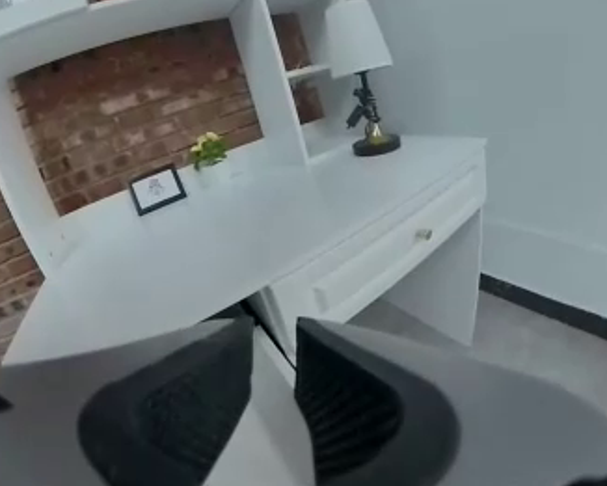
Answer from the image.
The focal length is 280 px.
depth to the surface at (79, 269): 505 millimeters
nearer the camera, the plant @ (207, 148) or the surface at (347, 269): the surface at (347, 269)
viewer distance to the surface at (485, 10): 599 millimeters
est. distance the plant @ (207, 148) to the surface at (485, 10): 962 millimeters
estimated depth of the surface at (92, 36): 472 millimeters
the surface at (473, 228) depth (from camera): 753 millimeters
